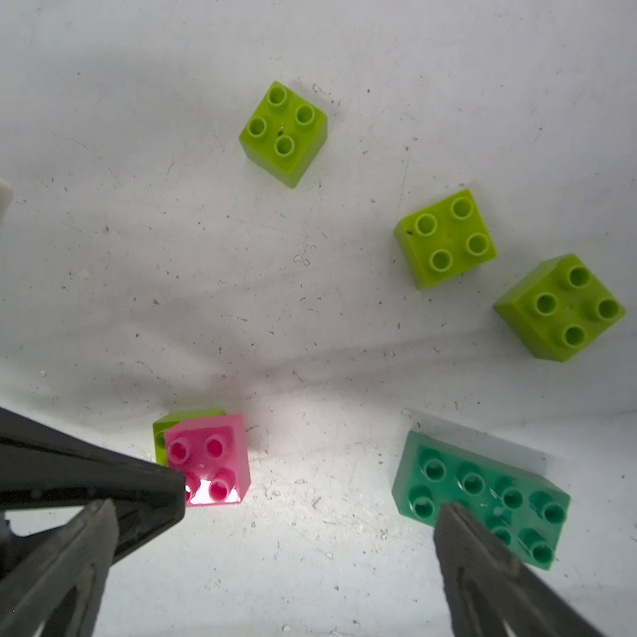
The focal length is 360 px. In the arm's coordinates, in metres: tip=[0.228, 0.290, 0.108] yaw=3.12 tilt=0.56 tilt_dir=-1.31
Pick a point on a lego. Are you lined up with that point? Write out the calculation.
Lego: at (207, 462)
Spot straight below the gripper: (312, 437)
Error right in the picture ≈ -0.042 m
Error up in the picture ≈ -0.004 m
Picture right, in the arm's axes = (cos(yaw), sin(yaw)) = (cos(3.12), sin(3.12)) = (-1.000, 0.022)
Picture up, in the arm's axes = (-sin(yaw), cos(yaw)) = (-0.022, -1.000)
Move = error right * picture right + error up * picture up = -0.042 * (-1.000, 0.022) + (-0.004) * (-0.022, -1.000) = (0.042, 0.003) m
Goal = tip + move = (0.228, 0.290) + (0.042, 0.003) = (0.270, 0.293) m
Length of the move = sqrt(0.042^2 + 0.003^2) = 0.042 m
Lined up (within 0.02 m)? 0.042 >= 0.02, so no
